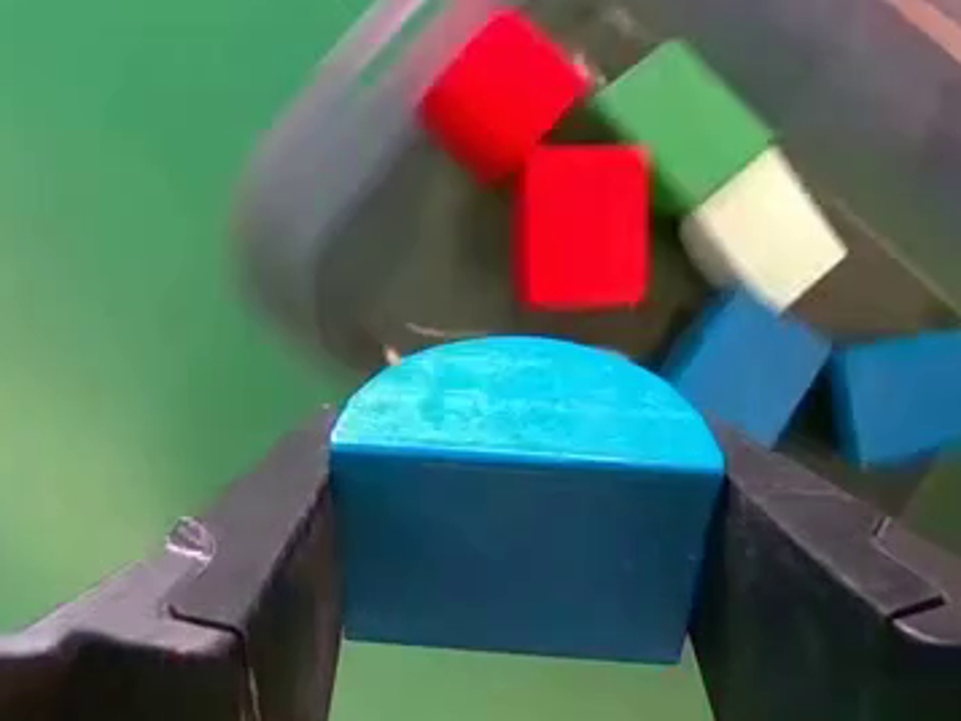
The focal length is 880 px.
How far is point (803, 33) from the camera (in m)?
0.263
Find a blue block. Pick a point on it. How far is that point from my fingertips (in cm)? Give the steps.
Where the fingertips would meet: at (528, 460), depth ≈ 10.9 cm
Blue block: at (520, 499), depth ≈ 8.8 cm
Ahead = object depth - fingertip depth = 8.8 - 10.9 = -2.1 cm
Right of the fingertips ≈ -0.3 cm
Down from the fingertips ≈ 0.0 cm
Distance = sqrt(ahead^2 + right^2 + down^2) = sqrt((-2.1)^2 + (-0.3)^2 + 0.0^2) = 2.1 cm
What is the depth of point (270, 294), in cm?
24.1
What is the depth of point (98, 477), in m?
0.230
